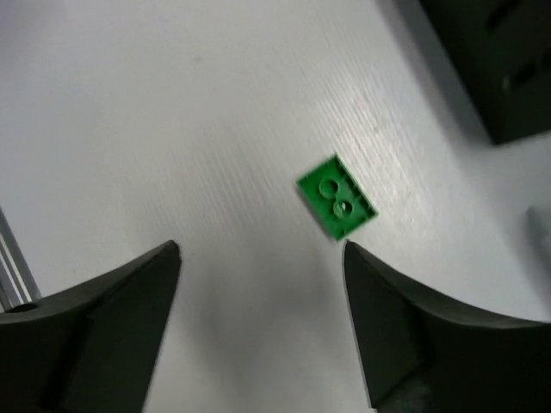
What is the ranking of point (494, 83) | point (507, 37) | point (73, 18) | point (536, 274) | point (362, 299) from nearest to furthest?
point (362, 299) → point (507, 37) → point (494, 83) → point (536, 274) → point (73, 18)

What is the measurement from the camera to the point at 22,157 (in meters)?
0.273

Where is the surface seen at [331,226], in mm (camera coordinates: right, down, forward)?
(36, 10, 219)

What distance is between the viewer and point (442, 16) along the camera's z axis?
0.206m

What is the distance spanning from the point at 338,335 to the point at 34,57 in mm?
321

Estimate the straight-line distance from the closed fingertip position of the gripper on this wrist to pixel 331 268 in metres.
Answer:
0.104

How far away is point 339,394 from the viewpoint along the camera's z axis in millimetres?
243

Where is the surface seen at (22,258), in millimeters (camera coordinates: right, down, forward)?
(-213, 39, 280)

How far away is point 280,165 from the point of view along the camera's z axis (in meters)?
0.242

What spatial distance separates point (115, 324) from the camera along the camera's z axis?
84 mm

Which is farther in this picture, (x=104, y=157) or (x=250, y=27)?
(x=104, y=157)

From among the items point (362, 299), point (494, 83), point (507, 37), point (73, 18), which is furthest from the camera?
point (73, 18)

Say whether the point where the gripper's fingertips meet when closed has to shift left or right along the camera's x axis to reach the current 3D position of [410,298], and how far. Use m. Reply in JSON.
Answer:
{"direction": "right", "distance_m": 0.040}

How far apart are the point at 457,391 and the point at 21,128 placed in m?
0.335

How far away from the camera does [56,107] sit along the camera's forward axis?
0.266 m

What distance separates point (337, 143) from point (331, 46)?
67mm

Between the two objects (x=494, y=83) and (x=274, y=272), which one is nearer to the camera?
(x=494, y=83)

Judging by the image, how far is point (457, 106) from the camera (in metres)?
0.223

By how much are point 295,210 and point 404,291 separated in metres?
0.154

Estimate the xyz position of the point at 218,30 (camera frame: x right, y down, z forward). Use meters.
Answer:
(-0.042, -0.132, 0.244)

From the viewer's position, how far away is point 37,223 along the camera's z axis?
273 millimetres

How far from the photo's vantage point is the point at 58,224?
0.270 meters

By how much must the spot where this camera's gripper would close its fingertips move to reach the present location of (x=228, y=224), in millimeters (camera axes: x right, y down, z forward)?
(-29, -7, 100)

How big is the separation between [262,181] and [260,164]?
0.039 ft

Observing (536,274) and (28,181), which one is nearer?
(536,274)

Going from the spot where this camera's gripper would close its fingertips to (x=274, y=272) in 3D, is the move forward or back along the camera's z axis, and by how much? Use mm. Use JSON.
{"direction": "forward", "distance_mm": 96}

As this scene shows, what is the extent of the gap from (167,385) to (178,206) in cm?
14.1
